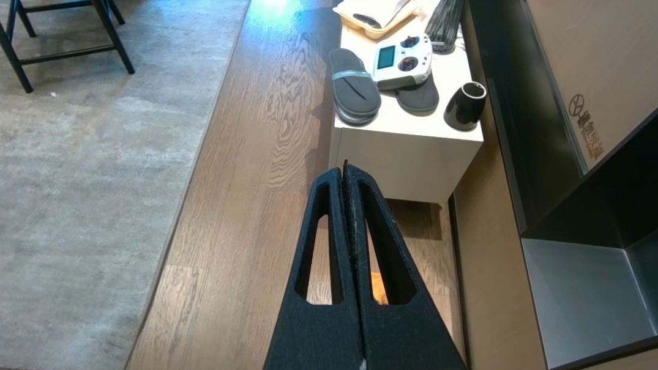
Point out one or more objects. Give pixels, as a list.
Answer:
- cloth (379,289)

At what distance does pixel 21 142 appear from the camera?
1.360 m

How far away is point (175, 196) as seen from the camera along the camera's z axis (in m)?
1.296

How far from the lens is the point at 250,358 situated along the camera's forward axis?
1.031m

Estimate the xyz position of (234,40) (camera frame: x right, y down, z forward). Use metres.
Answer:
(-0.443, -0.670, 1.799)

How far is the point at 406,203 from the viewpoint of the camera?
138.0 centimetres

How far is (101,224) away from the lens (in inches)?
47.59

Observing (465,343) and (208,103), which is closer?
(465,343)

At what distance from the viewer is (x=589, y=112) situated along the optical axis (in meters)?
0.754

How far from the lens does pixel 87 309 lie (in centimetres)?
105.2

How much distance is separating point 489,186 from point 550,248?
0.247 metres

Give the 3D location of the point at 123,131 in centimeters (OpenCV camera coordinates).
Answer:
(-77.8, -20.1, 142.9)

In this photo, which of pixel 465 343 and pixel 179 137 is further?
pixel 179 137

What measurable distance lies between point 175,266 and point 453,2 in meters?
1.122

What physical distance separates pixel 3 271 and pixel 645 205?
1.621m

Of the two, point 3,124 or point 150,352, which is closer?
point 150,352

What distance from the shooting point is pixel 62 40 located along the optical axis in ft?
5.533

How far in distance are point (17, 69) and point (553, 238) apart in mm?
1847
